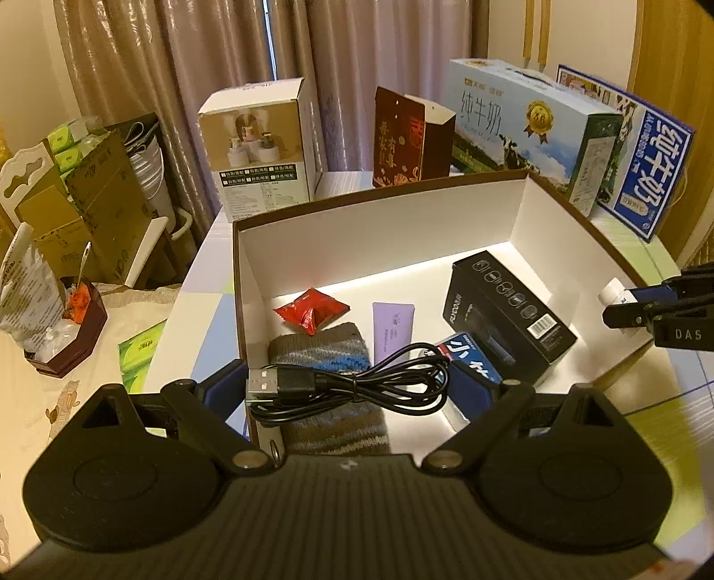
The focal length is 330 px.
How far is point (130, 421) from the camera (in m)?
0.063
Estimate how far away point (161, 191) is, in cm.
122.6
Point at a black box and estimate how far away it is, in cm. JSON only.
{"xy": [519, 333], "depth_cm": 24.3}
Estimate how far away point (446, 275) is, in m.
0.394
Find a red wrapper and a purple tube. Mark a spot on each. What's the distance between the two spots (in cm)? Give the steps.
Red wrapper: at (313, 307), depth ≈ 33.4 cm
Purple tube: at (392, 319), depth ≈ 34.0 cm
Difference across the image ≈ 8.2 cm
Depth difference = 34.0 - 33.4 = 0.6 cm
Total distance = √(difference across the image² + depth difference²) = √(8.2² + 0.6²) = 8.2 cm
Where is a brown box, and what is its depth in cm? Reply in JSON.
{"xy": [413, 127], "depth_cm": 39.1}
